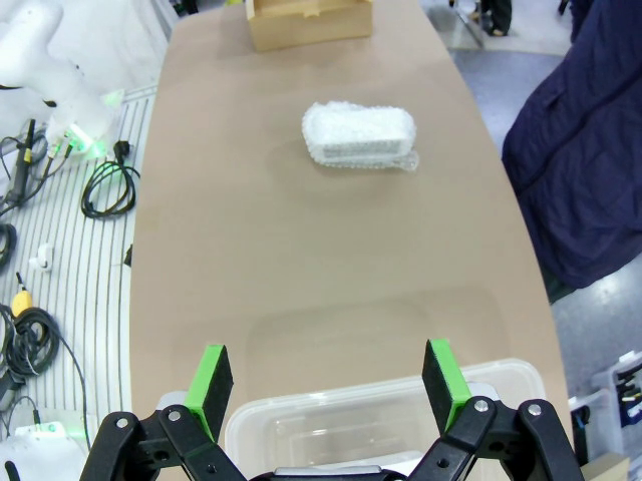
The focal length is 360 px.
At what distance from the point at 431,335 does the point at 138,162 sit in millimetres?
700

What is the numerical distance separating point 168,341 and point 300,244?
9.05 inches

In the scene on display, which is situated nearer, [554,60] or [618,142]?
[618,142]

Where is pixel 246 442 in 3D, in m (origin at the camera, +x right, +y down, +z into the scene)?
(-0.078, 0.203, 0.340)

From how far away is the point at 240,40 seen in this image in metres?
0.690

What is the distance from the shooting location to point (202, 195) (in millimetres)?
546

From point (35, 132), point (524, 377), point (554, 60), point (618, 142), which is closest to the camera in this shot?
point (524, 377)

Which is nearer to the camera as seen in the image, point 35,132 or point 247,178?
point 247,178

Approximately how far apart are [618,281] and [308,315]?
1.639 m

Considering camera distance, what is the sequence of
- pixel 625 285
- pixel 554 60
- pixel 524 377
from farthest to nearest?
1. pixel 554 60
2. pixel 625 285
3. pixel 524 377

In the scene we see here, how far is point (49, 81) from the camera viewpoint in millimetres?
578

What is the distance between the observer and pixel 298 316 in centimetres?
46.6

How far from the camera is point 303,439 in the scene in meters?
0.413

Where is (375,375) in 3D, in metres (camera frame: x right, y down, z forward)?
(0.067, 0.157, 0.431)

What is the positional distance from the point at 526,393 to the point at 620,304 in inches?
58.86

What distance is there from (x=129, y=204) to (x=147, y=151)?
16.6 centimetres

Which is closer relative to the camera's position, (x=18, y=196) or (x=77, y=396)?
(x=77, y=396)

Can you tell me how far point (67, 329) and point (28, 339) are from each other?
10.4 cm

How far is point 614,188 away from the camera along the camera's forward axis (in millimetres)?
418

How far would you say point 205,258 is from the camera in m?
0.506

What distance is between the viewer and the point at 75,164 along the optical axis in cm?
76.7

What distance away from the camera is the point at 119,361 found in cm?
58.8

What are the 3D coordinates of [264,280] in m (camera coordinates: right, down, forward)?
(-0.077, 0.043, 0.488)
